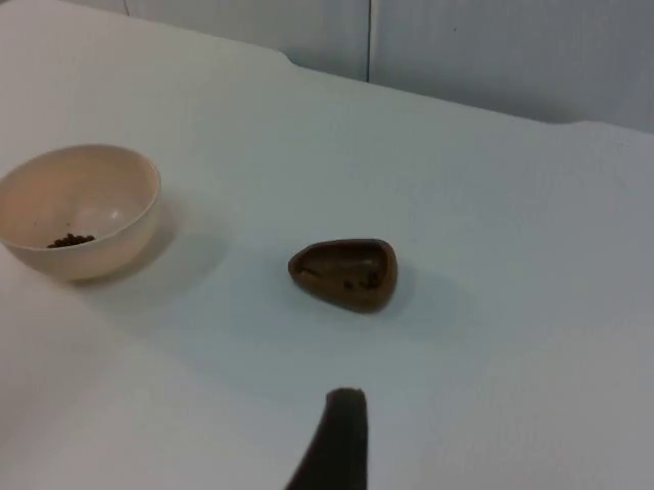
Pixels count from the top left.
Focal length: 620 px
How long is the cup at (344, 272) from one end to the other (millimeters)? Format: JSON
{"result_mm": 92}

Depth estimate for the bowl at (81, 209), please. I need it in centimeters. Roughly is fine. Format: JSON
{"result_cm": 61}

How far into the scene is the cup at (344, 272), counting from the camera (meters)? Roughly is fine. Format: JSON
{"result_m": 0.55}

